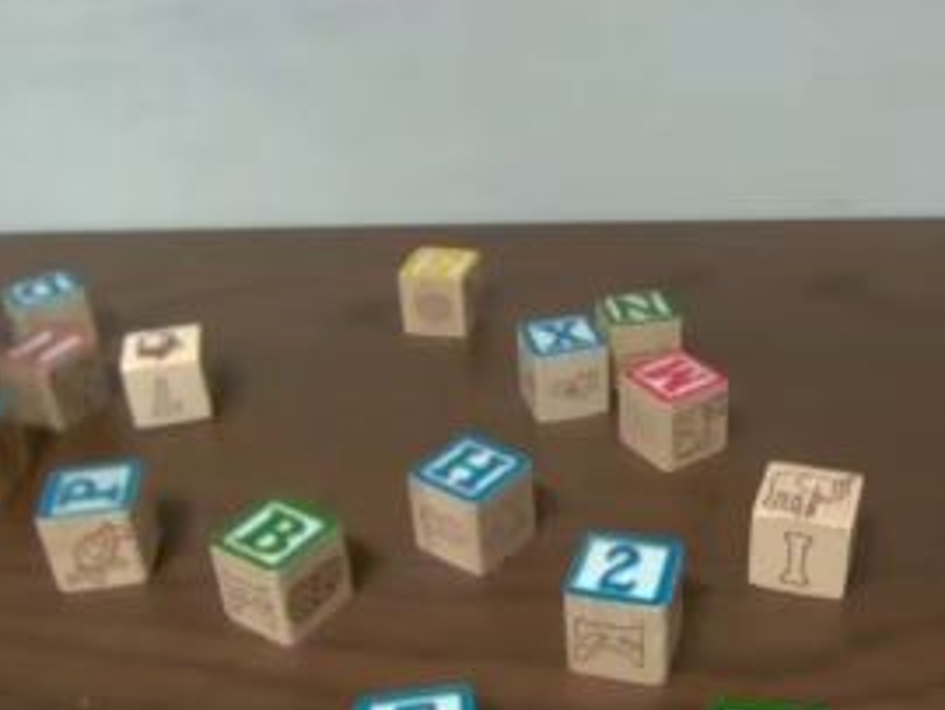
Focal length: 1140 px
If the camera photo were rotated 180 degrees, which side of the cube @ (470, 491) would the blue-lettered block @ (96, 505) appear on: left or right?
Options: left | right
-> right
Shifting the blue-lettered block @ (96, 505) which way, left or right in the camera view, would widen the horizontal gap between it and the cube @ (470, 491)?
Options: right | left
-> left
